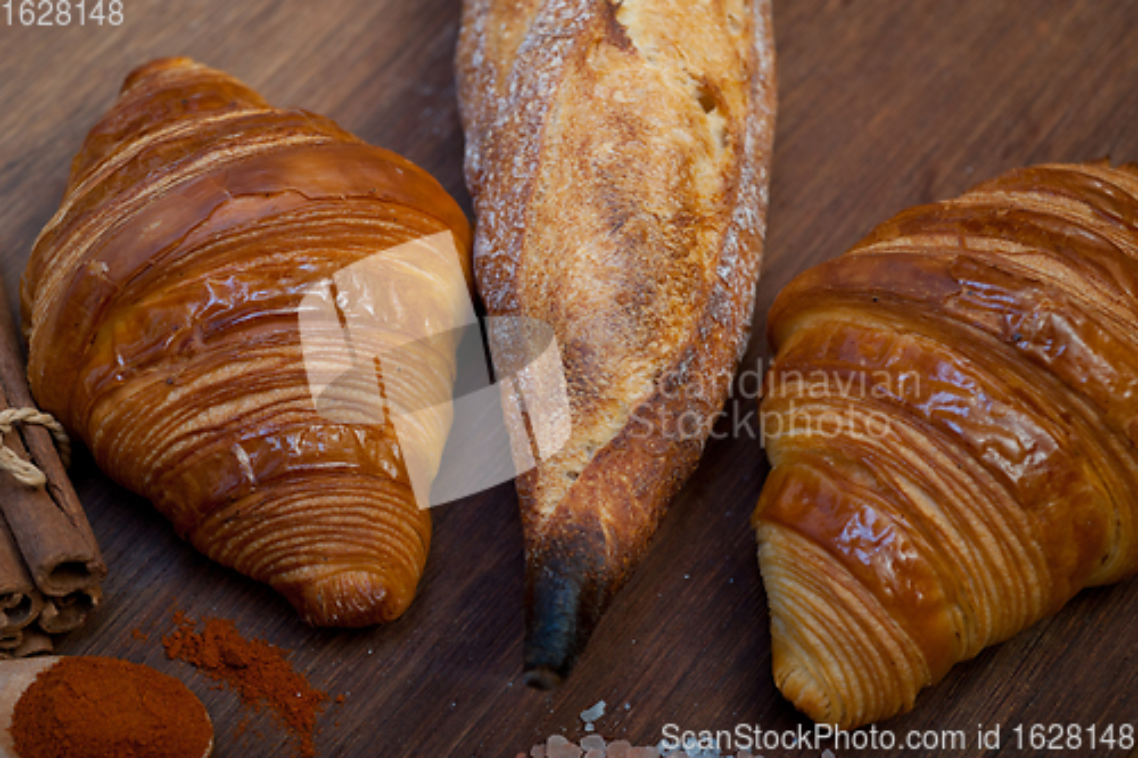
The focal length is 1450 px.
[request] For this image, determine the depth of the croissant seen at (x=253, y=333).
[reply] 33.3 centimeters
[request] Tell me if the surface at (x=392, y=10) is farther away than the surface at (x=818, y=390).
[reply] yes
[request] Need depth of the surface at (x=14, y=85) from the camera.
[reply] 42.0 centimeters
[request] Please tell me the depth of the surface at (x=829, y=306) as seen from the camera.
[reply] 34.1 centimeters
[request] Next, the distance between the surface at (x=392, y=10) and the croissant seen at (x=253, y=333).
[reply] 14.5 centimeters
